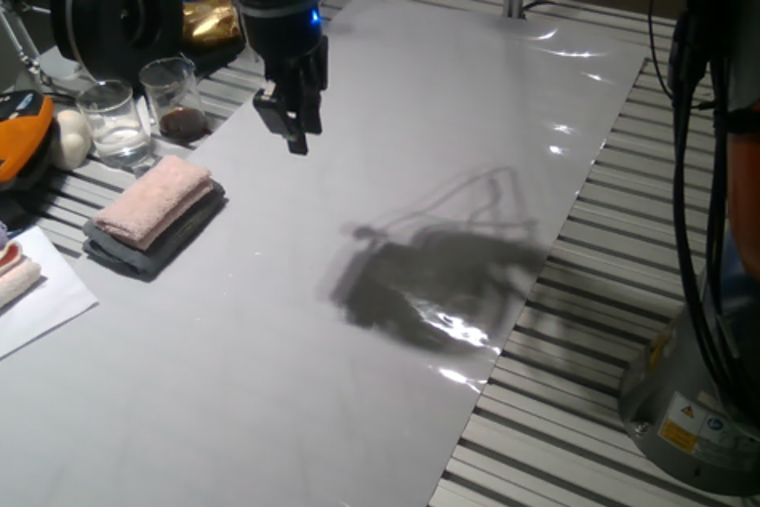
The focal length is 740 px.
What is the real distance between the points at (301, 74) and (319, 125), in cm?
10.3
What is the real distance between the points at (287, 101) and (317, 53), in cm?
7.5
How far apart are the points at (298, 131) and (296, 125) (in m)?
0.01
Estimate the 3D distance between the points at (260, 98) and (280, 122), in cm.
3.4
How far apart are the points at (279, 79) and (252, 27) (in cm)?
5.4
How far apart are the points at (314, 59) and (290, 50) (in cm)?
6.0
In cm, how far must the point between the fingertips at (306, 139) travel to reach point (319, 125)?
2.5
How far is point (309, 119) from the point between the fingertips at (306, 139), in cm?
2.6
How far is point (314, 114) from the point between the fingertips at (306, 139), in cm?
3.1
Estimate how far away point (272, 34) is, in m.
0.71
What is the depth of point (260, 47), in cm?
72.4
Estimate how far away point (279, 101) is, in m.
0.74
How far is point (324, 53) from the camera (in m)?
0.81
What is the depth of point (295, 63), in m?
0.76
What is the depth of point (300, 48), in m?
0.72
